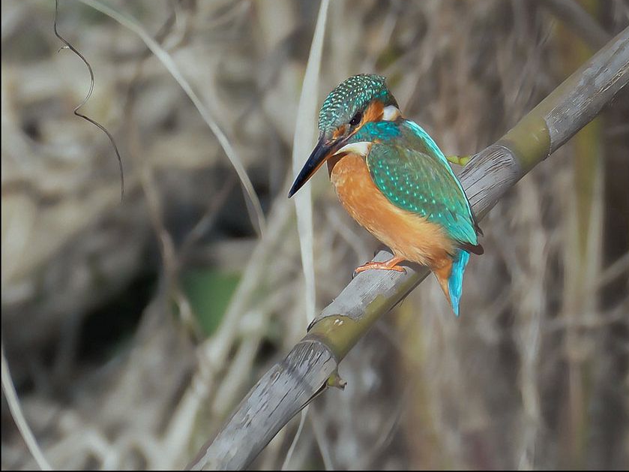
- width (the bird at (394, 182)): 5.4 cm
